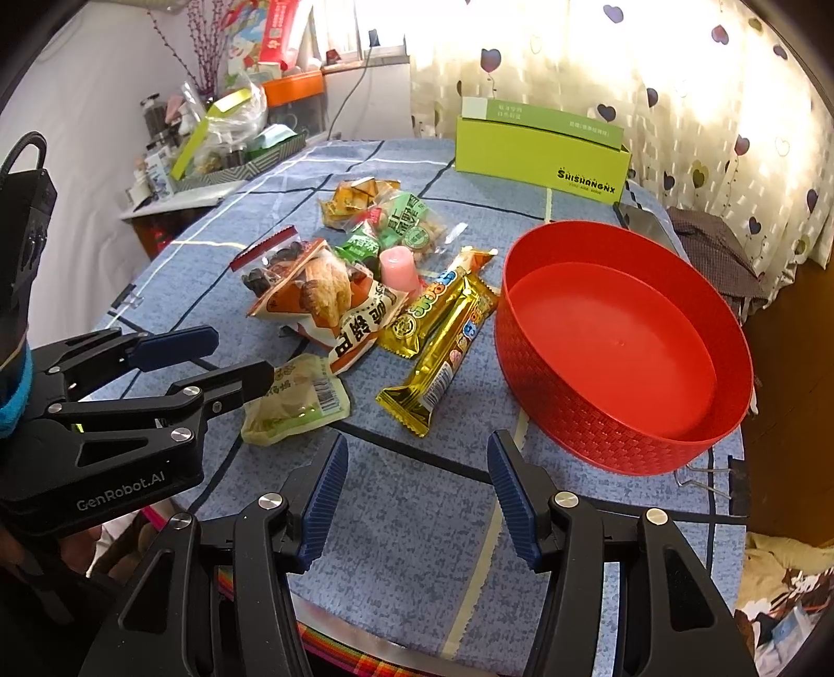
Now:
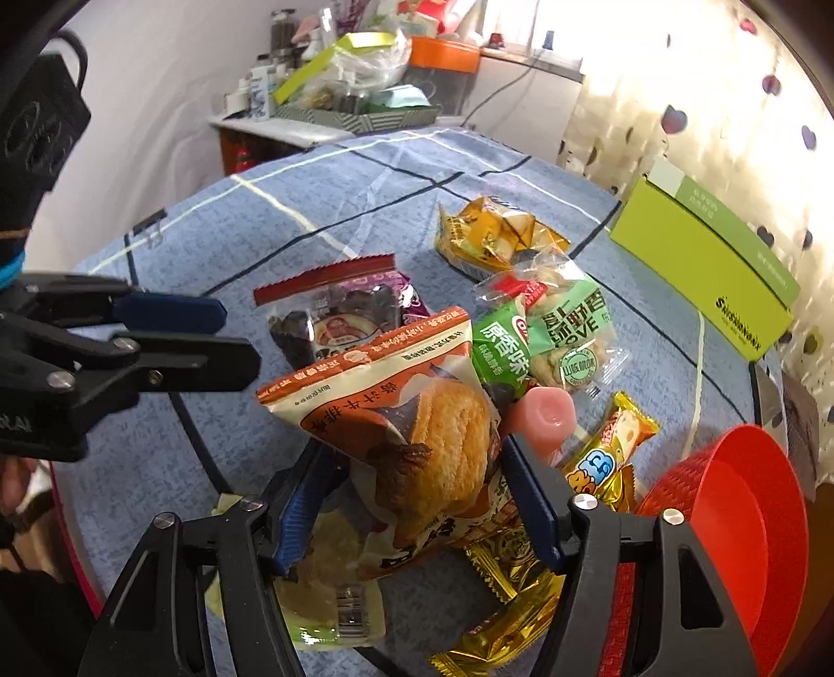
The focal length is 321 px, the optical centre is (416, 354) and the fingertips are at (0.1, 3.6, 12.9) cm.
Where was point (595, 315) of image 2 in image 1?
[414, 208]
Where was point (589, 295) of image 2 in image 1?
[408, 200]
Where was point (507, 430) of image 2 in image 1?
[377, 276]
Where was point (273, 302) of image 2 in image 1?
[240, 268]
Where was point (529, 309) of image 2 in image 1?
[377, 225]
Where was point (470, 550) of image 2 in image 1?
[384, 342]
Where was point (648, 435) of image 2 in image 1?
[485, 258]
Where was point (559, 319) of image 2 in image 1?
[397, 221]
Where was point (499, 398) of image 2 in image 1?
[366, 264]
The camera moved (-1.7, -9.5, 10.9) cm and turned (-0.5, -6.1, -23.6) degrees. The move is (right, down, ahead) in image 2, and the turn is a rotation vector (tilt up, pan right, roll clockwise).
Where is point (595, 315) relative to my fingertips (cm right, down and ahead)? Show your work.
In image 1: (414, 208)
Lens distortion: too large to triangulate
Estimated depth ≈ 15.4 cm
Right of the camera ≈ 9.7 cm
Down from the camera ≈ -2.1 cm
Offset = (right, down, depth) - fingertips = (9.7, -2.1, 15.4) - (0.1, 3.6, 12.9) = (9.6, -5.7, 2.5) cm
Between the fingers? no
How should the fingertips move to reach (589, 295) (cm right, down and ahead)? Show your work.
In image 1: (408, 200)
Lens distortion: too large to triangulate
Estimated depth ≈ 15.7 cm
Right of the camera ≈ 9.6 cm
Down from the camera ≈ -3.3 cm
Offset = (right, down, depth) - fingertips = (9.6, -3.3, 15.7) - (0.1, 3.6, 12.9) = (9.5, -6.9, 2.8) cm
Between the fingers? no
